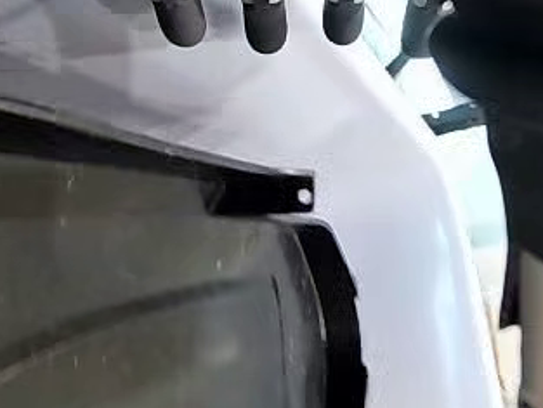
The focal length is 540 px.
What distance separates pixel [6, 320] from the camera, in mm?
114mm
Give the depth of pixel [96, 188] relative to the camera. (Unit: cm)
14.0cm
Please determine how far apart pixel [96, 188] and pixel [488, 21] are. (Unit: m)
0.106m
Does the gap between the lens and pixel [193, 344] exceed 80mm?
yes
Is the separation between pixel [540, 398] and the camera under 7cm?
no
